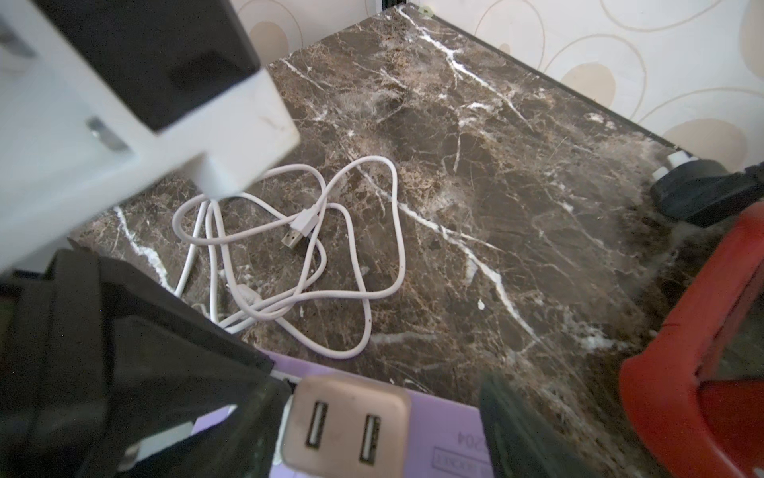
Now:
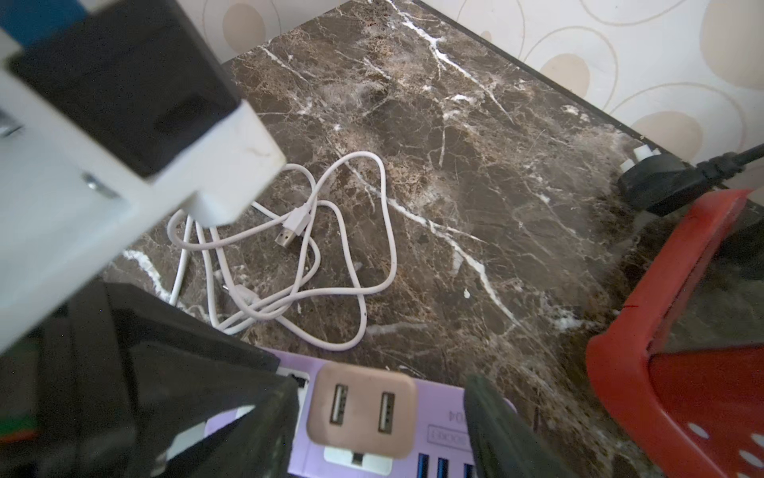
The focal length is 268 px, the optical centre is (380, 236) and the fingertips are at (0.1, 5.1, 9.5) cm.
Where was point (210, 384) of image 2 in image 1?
[196, 373]
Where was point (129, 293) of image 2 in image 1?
[123, 269]
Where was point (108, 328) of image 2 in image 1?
[94, 298]
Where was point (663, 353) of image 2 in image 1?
[715, 380]
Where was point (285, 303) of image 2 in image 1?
[287, 304]
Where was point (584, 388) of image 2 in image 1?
[618, 419]
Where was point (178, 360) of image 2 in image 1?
[165, 342]
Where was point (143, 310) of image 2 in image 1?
[136, 289]
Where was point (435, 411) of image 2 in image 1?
[441, 432]
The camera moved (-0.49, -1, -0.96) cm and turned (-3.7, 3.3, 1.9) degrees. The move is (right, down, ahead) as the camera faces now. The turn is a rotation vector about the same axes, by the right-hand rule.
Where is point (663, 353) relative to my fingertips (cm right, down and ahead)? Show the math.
Same point in image 1: (715, 380)
Lens distortion: small
With the camera's turn undone = (715, 380) rotated by (3.7, -3.3, -1.9) degrees = (673, 340)
Shift in y = 340 − 353 = -13 px
Pixels from centre = 340 − 236 = 104 px
Depth = (focal length × move down − pixels from centre × move ahead) ÷ shift = (268 × (-1) − 104 × (-0.96)) ÷ (-13) = (-268 − (-99.84)) ÷ (-13) = -168.16 ÷ (-13) = 12.9 cm
Right of the camera ≈ 13.7 cm
Down from the camera ≈ 5.2 cm
From the fingertips = (right, down, depth) − fingertips = (13.7, 5.2, 12.9) − (0.1, 5.1, 9.5) = (13.6, 0.1, 3.4) cm
Between the fingers? no
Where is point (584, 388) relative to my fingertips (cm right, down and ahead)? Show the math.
Same point in image 1: (618, 419)
Lens distortion: small
With the camera's turn undone = (618, 419) rotated by (3.7, -3.3, -1.9) degrees = (589, 380)
Shift in y = 380 − 388 = -8 px, too small to triangulate
Depth ≈ 16.7 cm
Right of the camera ≈ 12.8 cm
Down from the camera ≈ 8.8 cm
From the fingertips = (right, down, depth) − fingertips = (12.8, 8.8, 16.7) − (0.1, 5.1, 9.5) = (12.7, 3.7, 7.2) cm
Between the fingers? no
